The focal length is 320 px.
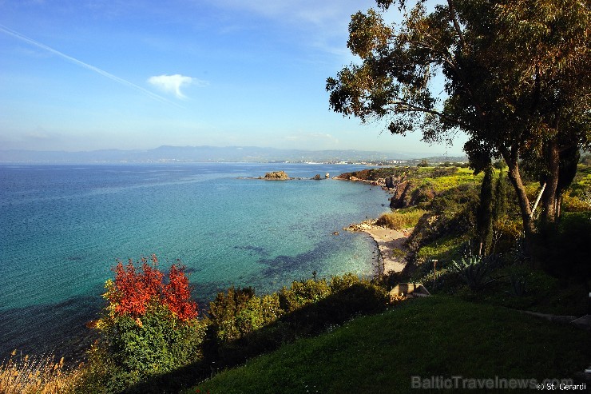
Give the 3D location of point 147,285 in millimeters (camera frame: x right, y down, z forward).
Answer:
(-6966, 4168, 15078)

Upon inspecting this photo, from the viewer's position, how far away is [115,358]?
1375cm

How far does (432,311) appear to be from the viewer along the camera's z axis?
1419cm

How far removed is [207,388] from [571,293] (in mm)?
14572

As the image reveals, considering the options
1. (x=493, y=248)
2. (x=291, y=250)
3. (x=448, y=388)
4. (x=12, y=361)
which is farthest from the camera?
(x=291, y=250)

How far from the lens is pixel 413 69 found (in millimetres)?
16531

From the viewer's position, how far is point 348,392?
9.43 meters

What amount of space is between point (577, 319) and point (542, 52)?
9.03m

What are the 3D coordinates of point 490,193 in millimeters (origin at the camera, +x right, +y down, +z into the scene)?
(16079, -329, 26406)

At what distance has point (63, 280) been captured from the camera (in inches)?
1320

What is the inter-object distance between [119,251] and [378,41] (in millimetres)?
42326

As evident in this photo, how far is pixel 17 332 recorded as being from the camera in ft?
78.3

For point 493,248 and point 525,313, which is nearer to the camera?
point 525,313

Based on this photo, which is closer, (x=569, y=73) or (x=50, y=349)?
(x=569, y=73)

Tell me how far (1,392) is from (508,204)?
43180 mm

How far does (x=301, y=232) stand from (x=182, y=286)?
41.5 m

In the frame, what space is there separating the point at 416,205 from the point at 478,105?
5556 cm

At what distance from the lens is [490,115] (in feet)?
44.8

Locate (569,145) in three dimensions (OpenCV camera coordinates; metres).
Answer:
(12.24, -2.29, 14.35)

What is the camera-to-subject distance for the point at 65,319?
25.8m

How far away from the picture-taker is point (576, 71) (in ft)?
38.8

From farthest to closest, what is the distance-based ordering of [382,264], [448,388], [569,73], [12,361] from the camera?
[382,264], [12,361], [569,73], [448,388]

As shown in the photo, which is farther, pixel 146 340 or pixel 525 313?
pixel 146 340
